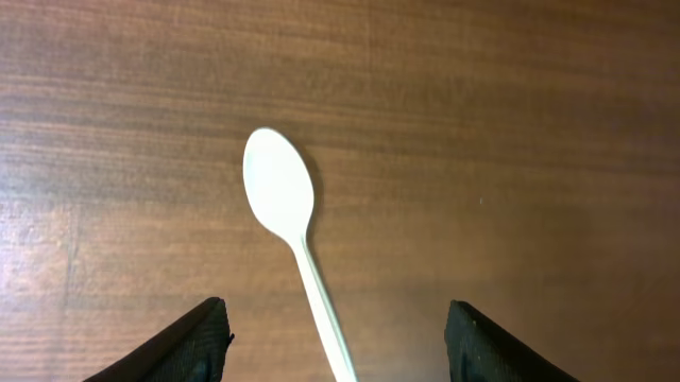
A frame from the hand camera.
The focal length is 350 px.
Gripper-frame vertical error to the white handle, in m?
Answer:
Down 0.095 m
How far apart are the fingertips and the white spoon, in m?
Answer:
0.123 m
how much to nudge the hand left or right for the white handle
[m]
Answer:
Left 0.002 m
